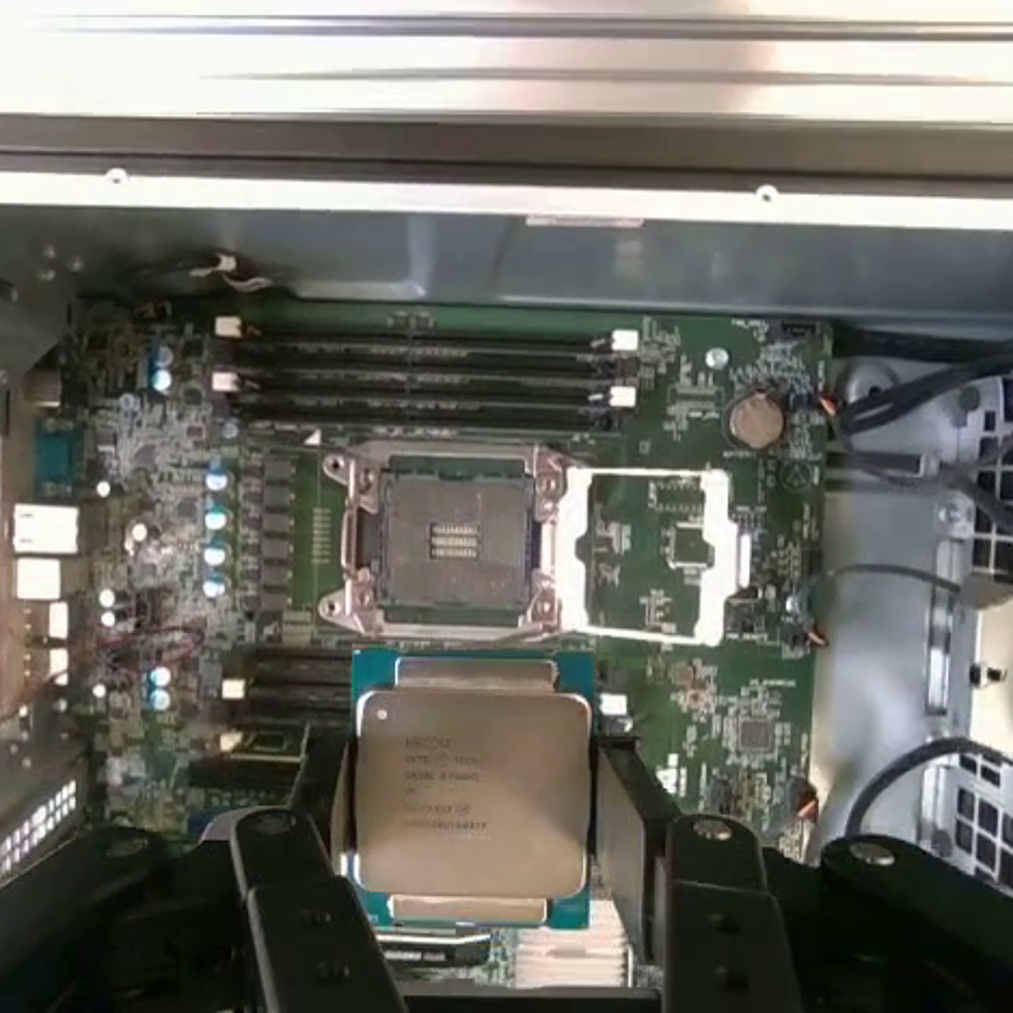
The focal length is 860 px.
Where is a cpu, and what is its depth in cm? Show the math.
Pixel: (467, 789)
Opposite edges: (461, 922), (464, 654)
Apparent span = √((464 − 461)² + (922 − 654)²) = 268 px
Physical span ≈ 4.9 cm
Distance from the camera = focal length × physical span / apparent span = 860 × 4.9 / 268 = 15.7 cm
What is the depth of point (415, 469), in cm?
33.3
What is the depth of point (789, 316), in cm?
32.6
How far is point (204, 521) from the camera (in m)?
0.335
